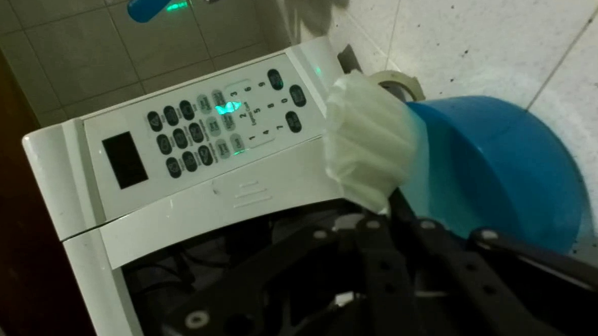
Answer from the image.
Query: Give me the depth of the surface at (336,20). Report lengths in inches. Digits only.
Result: 12.8
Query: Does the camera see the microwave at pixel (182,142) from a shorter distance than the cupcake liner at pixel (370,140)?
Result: No
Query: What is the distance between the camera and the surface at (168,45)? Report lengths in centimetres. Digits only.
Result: 57.4
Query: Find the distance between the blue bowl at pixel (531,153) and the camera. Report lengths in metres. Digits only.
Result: 0.156
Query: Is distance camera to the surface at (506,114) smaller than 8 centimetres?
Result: No
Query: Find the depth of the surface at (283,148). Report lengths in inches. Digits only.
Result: 11.4
